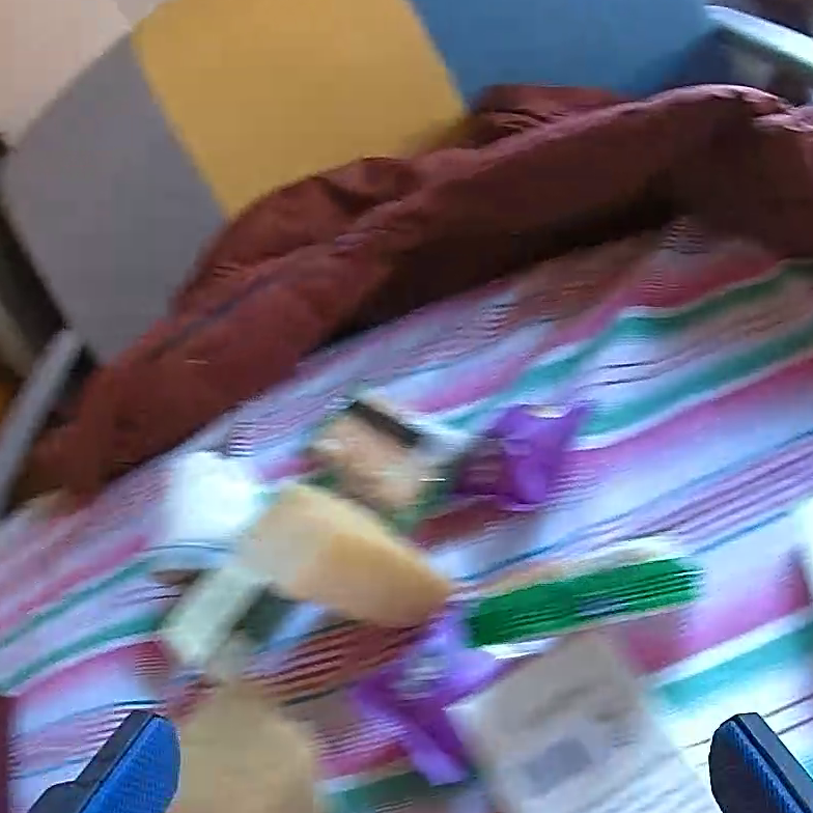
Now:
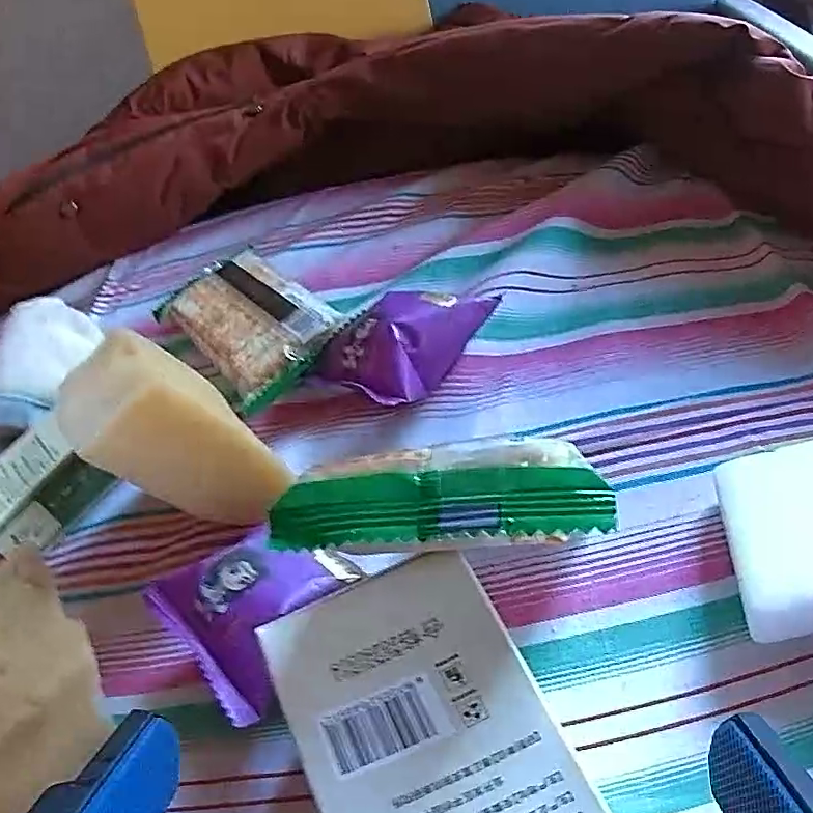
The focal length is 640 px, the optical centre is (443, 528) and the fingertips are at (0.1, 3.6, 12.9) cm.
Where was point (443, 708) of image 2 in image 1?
[598, 743]
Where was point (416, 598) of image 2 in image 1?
[570, 666]
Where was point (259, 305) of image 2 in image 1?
[390, 436]
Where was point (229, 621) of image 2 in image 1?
[426, 705]
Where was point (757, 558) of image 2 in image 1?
out of view
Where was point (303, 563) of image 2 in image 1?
[481, 654]
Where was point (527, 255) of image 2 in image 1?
[610, 350]
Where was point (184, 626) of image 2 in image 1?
[386, 714]
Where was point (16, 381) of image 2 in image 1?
[192, 530]
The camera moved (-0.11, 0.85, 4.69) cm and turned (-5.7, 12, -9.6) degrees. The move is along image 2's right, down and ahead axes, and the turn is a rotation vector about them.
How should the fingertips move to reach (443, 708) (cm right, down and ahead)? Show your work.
In image 1: (598, 743)
Lens distortion: too large to triangulate
Estimated depth ≈ 12.1 cm
Right of the camera = (x - centre x) * depth / focal length = (443 - 443) * 12.1 / 640 = 0.0 cm
Down from the camera = (y - centre y) * depth / focal length = (708 - 528) * 12.1 / 640 = 3.4 cm
From the fingertips = (right, down, depth) - fingertips = (0.0, 3.4, 12.1) - (0.1, 3.6, 12.9) = (-0.1, -0.2, -0.8) cm
Between the fingers? yes
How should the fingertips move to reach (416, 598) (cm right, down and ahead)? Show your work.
In image 1: (570, 666)
Lens distortion: small
With the camera's turn undone = (570, 666) rotated by (5.7, -12, 9.6) degrees = (415, 606)
Shift in y = 606 - 598 = 8 px, too small to triangulate
Estimated depth ≈ 13.4 cm
Right of the camera = (x - centre x) * depth / focal length = (416 - 443) * 13.4 / 640 = -0.6 cm
Down from the camera = (y - centre y) * depth / focal length = (598 - 528) * 13.4 / 640 = 1.5 cm
From the fingertips = (right, down, depth) - fingertips = (-0.6, 1.5, 13.4) - (0.1, 3.6, 12.9) = (-0.7, -2.1, 0.5) cm
Between the fingers? no
